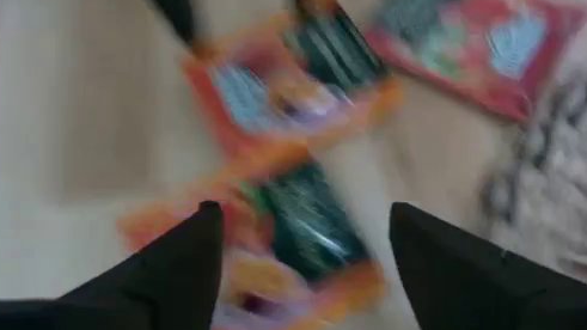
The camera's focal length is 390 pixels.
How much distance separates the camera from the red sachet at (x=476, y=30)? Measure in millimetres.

171

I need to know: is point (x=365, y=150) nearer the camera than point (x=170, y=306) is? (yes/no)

no

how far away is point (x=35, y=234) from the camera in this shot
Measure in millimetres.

148

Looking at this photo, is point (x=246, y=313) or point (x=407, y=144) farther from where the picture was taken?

point (x=407, y=144)

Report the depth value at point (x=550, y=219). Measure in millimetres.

134

